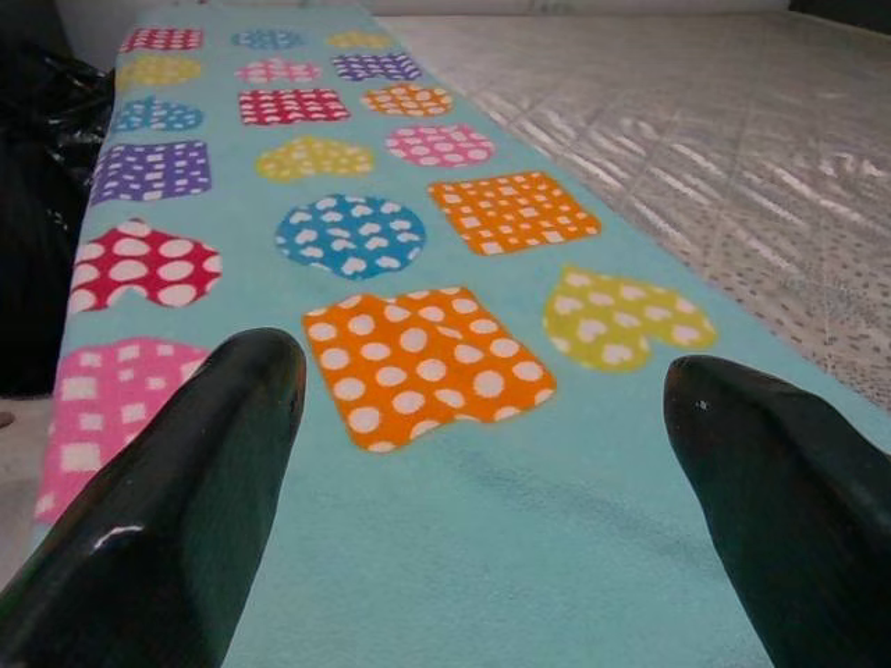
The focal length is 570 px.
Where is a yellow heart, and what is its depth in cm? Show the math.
Position in the image: (602, 319)
Endpoints: (546, 310), (711, 344)
Size in pixels = √((711 − 546)² + (344 − 310)²) = 168 px
Physical size ≈ 12.0 cm
Depth = focal length × physical size / size in pixels = 570 × 12.0 / 168 = 40.7 cm
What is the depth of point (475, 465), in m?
0.310
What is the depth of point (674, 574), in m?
0.264
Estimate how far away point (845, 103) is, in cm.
92.6
